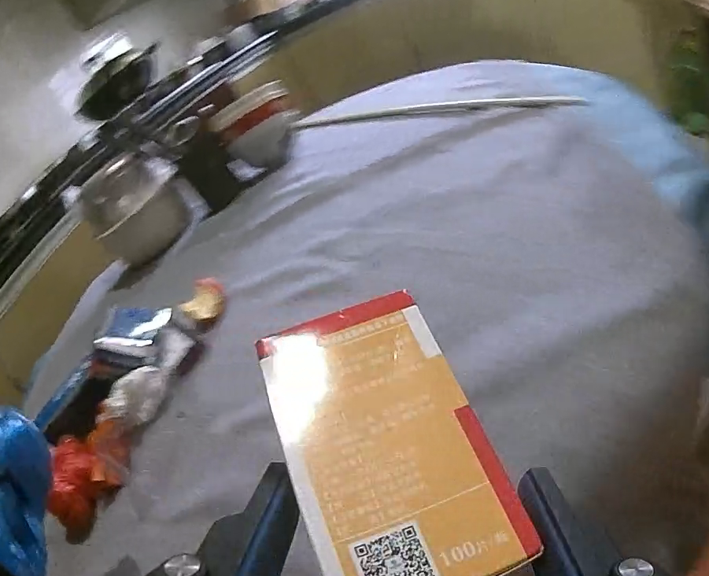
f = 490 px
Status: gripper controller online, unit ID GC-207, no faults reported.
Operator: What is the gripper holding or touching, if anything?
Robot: An orange and red box
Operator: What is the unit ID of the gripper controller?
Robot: The gripper controller's unit ID is GC-207.
Operator: How far from the spot at pixel (189, 474) is the round table near (474, 233)? Report lengths in mm. Number only.
Robot: 258
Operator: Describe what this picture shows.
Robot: A gripper has an orange and red box with a QR code between its jaws, above a table with a grey cloth that also holds pots, a long thin stick and small packages.
